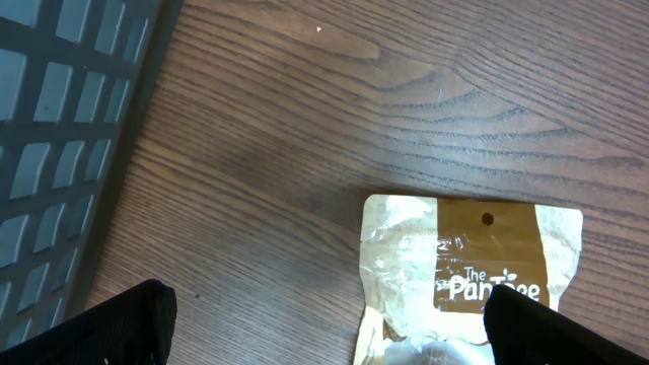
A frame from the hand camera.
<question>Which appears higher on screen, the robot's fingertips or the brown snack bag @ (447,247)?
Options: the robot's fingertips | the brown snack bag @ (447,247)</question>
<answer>the brown snack bag @ (447,247)</answer>
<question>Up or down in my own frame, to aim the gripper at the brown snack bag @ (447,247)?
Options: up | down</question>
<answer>down</answer>
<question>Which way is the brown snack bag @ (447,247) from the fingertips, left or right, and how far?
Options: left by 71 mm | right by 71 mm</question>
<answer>right by 71 mm</answer>
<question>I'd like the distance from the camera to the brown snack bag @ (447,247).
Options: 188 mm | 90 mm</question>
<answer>188 mm</answer>
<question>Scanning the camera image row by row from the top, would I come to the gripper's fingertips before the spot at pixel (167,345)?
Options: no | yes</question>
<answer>yes</answer>
